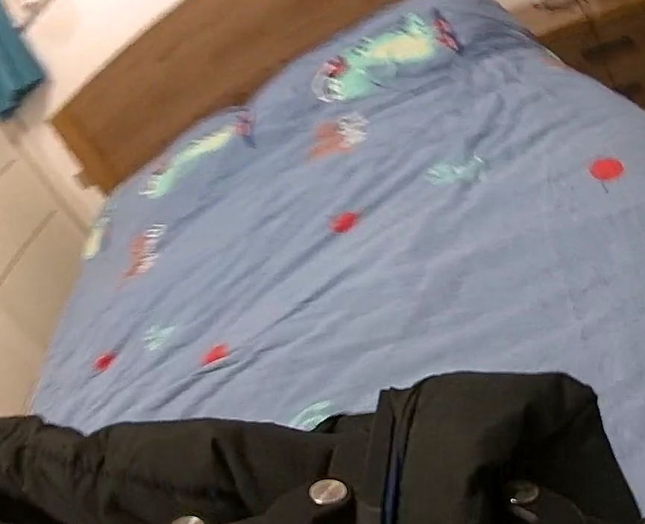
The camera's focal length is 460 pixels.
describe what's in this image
A tilted view of a bed with a blue patterned cover and a wooden headboard, with a black garment with metal snaps in the foreground.
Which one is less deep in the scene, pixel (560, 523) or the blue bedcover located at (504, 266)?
I'd say pixel (560, 523).
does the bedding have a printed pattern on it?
Yes, it's printed.
